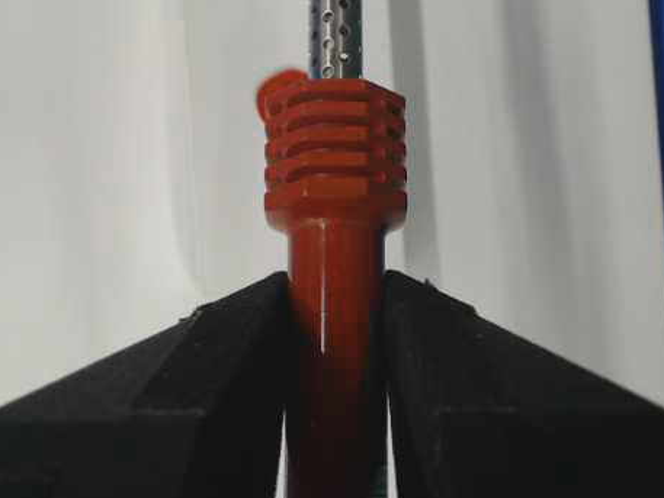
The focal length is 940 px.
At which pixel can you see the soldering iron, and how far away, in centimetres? (333, 211), 15 centimeters
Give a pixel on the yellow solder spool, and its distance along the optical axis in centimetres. Not in the image
